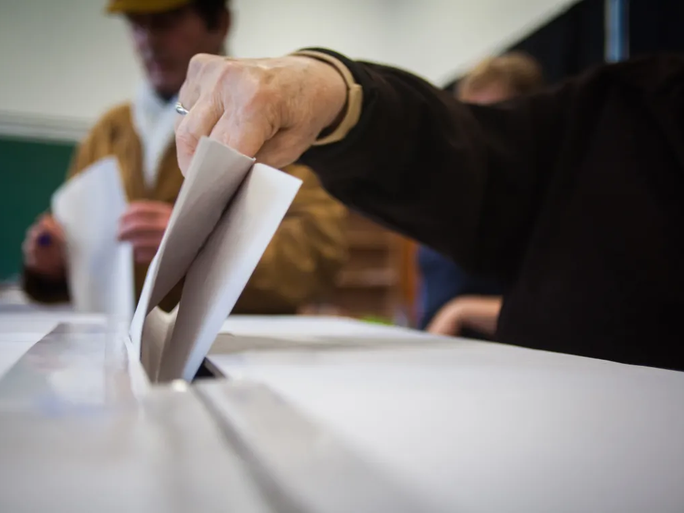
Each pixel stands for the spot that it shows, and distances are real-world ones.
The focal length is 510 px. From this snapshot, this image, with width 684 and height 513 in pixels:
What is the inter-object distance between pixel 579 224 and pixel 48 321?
1.95 ft

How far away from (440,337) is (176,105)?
315 mm

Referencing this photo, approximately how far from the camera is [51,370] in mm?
226

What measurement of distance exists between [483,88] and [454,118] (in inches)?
33.7

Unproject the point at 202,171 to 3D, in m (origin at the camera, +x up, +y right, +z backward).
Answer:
(0.04, -0.07, -0.26)

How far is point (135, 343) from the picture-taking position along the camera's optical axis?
0.30 metres

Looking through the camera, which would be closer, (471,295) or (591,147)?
(591,147)

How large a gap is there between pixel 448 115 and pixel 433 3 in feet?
9.12

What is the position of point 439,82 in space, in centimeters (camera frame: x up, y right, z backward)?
(106, 59, -308)

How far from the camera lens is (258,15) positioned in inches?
101

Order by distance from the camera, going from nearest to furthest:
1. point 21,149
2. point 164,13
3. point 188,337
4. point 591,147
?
point 188,337 → point 591,147 → point 164,13 → point 21,149

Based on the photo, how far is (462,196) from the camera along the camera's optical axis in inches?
23.4

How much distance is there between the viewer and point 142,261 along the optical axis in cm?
71

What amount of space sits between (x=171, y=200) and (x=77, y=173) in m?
0.45

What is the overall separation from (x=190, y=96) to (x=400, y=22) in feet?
9.88

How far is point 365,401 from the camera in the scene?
0.67 ft

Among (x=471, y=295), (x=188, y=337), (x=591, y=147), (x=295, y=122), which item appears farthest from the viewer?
(x=471, y=295)

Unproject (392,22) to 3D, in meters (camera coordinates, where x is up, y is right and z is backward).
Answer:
(1.41, 0.31, -3.06)

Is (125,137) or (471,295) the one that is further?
(471,295)

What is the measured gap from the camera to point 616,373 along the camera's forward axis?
0.28 meters

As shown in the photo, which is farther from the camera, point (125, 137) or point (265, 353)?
point (125, 137)

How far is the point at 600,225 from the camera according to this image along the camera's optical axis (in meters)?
0.58

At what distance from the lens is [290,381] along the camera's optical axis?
24 cm
